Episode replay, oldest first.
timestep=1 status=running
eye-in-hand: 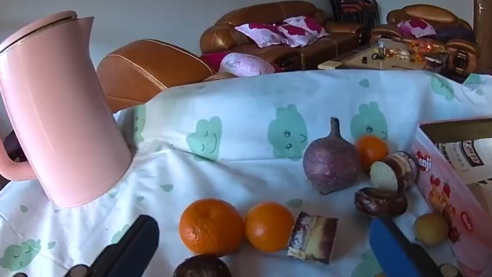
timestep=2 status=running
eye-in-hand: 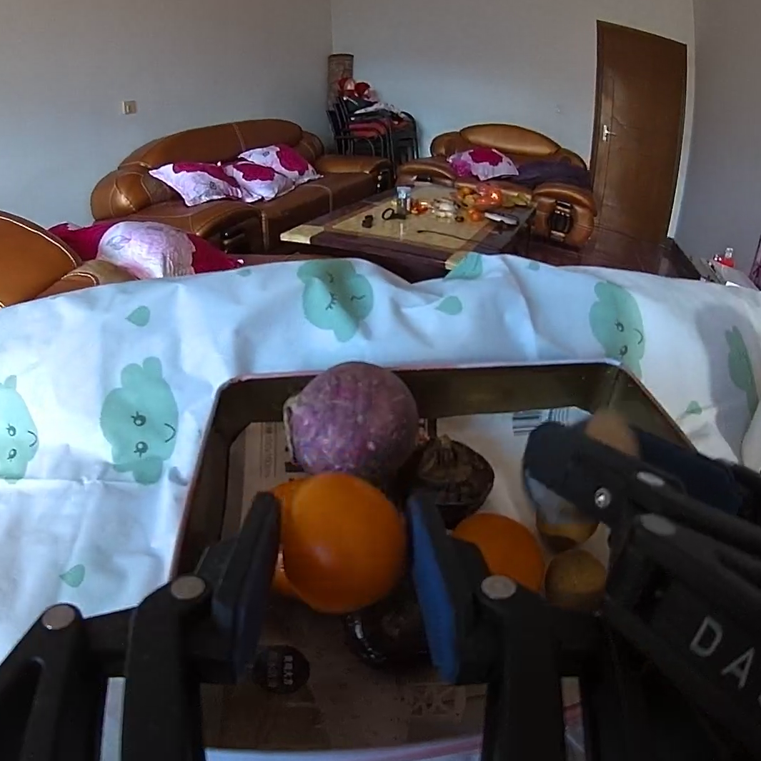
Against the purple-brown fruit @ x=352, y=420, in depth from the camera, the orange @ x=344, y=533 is closer.
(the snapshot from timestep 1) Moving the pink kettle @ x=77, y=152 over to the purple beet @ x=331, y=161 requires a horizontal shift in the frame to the right.
